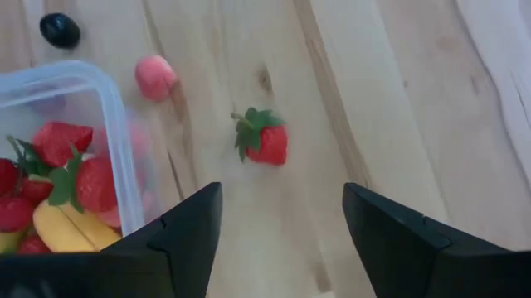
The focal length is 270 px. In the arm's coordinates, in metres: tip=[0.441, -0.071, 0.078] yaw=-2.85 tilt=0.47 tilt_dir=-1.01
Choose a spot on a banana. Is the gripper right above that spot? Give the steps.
Banana: at (72, 231)
Going straight down, the gripper lands at: (294, 185)
Offset right in the picture ≈ -0.131 m
Offset up in the picture ≈ -0.026 m
Picture right, in the arm's axes = (cos(yaw), sin(yaw)) = (cos(-2.85), sin(-2.85)) = (-0.958, -0.287)
Picture up, in the arm's axes = (-sin(yaw), cos(yaw)) = (0.287, -0.958)
Move = offset right × picture right + offset up × picture up = -0.131 × (-0.958, -0.287) + (-0.026) × (0.287, -0.958) = (0.118, 0.063) m
Target = tip + move = (0.441, -0.071) + (0.118, 0.063) = (0.559, -0.008) m
Length of the move = √(0.118² + 0.063²) = 0.134 m
Lined up (within 0.02 m)? 0.134 ≥ 0.02, so no
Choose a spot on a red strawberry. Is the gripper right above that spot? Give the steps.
Red strawberry: at (58, 135)
Going straight down, the gripper lands at: (294, 185)
Offset right in the picture ≈ -0.154 m
Offset up in the picture ≈ 0.034 m
Picture right, in the arm's axes = (cos(yaw), sin(yaw)) = (cos(-2.85), sin(-2.85)) = (-0.958, -0.287)
Picture up, in the arm's axes = (-sin(yaw), cos(yaw)) = (0.287, -0.958)
Move = offset right × picture right + offset up × picture up = -0.154 × (-0.958, -0.287) + 0.034 × (0.287, -0.958) = (0.157, 0.012) m
Target = tip + move = (0.441, -0.071) + (0.157, 0.012) = (0.598, -0.059) m
Length of the move = √(0.157² + 0.012²) = 0.157 m
Lined up (within 0.02 m)? 0.157 ≥ 0.02, so no
